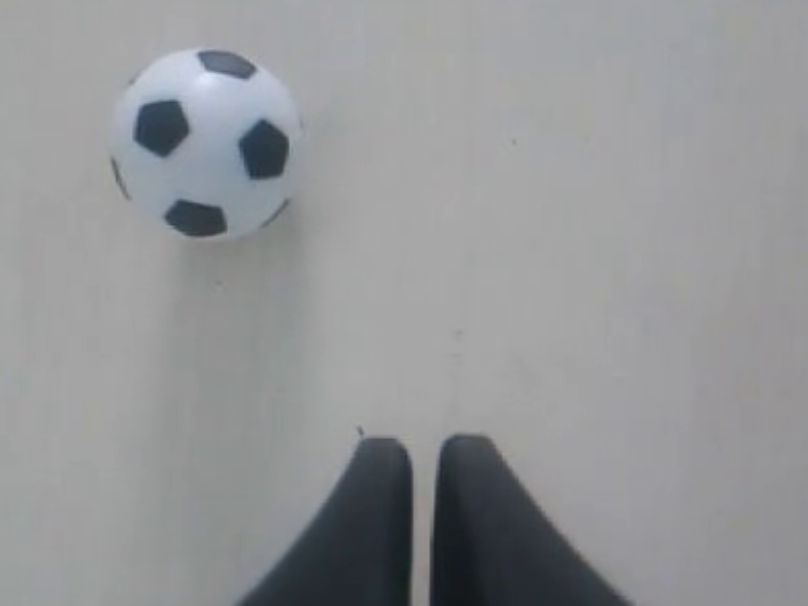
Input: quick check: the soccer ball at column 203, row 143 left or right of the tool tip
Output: Left.
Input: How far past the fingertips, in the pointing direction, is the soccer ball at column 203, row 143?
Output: Around 7 centimeters.
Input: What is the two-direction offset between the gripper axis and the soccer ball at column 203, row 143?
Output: Left 4 centimeters, up 4 centimeters.
